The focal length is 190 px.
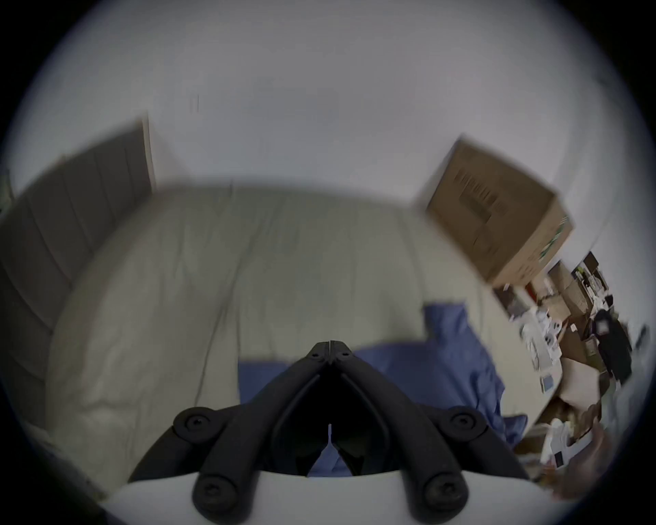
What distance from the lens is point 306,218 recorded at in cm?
62.6

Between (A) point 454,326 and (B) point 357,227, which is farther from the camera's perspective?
(B) point 357,227

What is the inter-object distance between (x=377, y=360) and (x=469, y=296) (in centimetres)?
43.2

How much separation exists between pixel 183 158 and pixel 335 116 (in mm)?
704

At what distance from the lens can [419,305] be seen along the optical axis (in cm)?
45.9

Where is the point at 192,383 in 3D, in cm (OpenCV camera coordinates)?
(-22.4, 19.8, 22.7)

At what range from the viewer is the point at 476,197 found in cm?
70.2

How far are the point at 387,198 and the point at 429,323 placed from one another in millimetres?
711

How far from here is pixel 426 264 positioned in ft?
1.958

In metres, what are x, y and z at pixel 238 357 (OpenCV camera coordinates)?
(-0.153, 0.160, 0.285)

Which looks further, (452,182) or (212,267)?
(452,182)

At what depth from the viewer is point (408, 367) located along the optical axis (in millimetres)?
334

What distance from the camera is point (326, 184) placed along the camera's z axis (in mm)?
877

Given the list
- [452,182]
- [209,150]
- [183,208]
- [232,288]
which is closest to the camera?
[232,288]

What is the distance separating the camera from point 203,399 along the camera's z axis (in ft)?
0.710

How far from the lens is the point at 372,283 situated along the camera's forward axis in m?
0.478

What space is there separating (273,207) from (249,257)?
25.8 cm

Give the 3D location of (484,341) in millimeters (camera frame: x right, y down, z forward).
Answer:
(451, 225, 414)

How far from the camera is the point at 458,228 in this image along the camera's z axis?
816mm

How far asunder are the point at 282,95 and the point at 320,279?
0.721m

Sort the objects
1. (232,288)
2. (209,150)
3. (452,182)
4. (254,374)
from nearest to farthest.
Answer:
(254,374) → (232,288) → (209,150) → (452,182)

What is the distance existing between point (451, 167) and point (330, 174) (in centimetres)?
67.3
